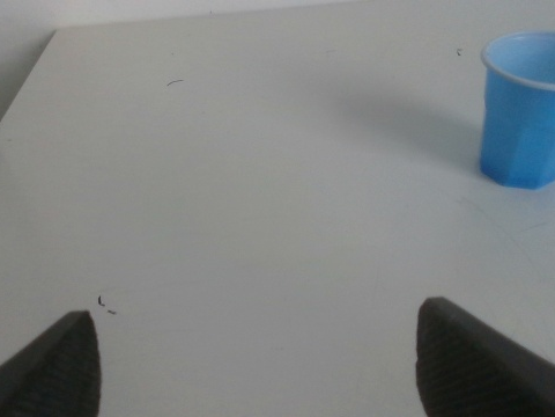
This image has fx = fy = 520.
Operator: does the gripper need to shift right to line up with the cup at pixel x=549, y=67
Robot: Yep
Operator: The cup at pixel x=549, y=67 relative to the end effector axis, up/down, as seen from the wrist camera? (Unit: centimeters) Tell me briefly.
Robot: 3.7 cm up in the tool frame.
Operator: What distance along the pointing axis separates the jaws from the cup at pixel x=549, y=67? (Unit: centimeters) Tell me briefly.
Robot: That'd be 23.2 cm.
